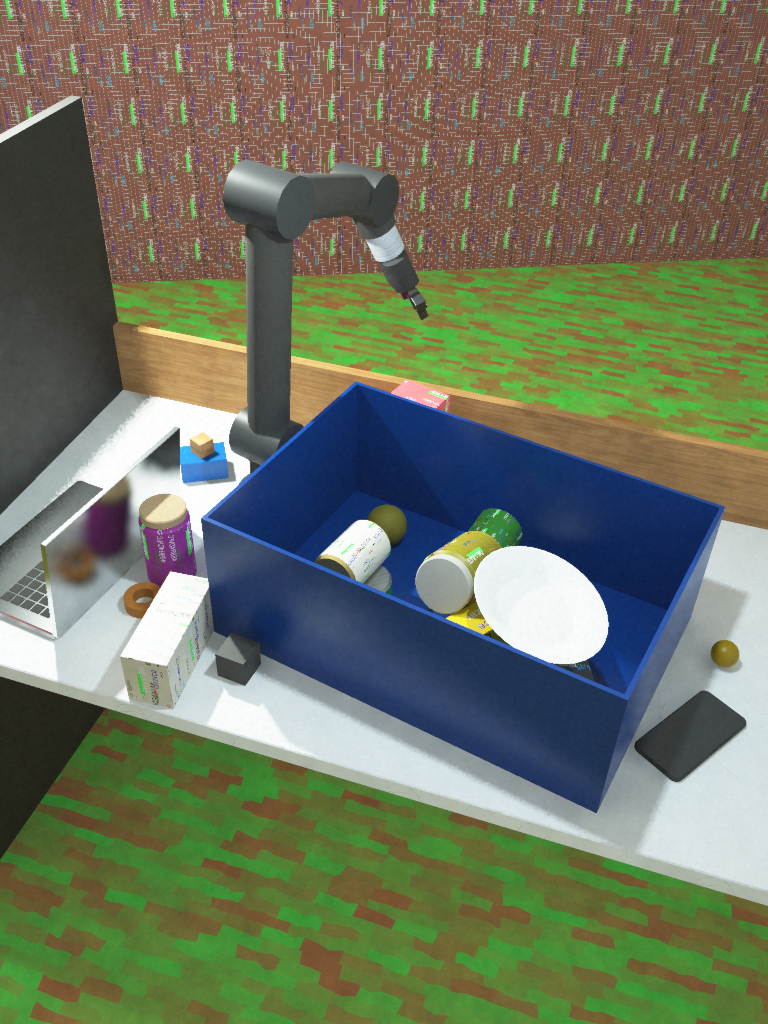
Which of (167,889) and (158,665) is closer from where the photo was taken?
(158,665)

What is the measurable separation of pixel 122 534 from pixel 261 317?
387mm

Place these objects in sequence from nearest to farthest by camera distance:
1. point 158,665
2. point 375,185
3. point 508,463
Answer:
1. point 158,665
2. point 508,463
3. point 375,185

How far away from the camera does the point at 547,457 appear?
1502mm

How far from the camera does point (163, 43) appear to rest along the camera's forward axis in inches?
127.15

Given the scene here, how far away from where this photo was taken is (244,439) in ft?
5.292

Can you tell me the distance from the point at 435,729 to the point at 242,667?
27.8 cm

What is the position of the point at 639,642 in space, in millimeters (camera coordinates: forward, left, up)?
(1495, -378, -193)

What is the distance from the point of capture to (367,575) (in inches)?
58.52

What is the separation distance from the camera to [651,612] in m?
1.544

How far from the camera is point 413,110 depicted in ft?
11.390

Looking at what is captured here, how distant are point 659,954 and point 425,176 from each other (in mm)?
2719

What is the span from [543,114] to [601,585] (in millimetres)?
2479

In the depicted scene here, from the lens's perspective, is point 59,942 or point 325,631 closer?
point 325,631

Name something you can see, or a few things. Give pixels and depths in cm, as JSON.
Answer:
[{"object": "phone", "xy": [690, 735], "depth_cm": 136.0}]

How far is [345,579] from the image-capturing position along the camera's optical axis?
1.270 m

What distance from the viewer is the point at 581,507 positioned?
152.2 centimetres

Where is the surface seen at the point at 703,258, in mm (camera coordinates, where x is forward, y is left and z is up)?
(3995, -1264, 1003)
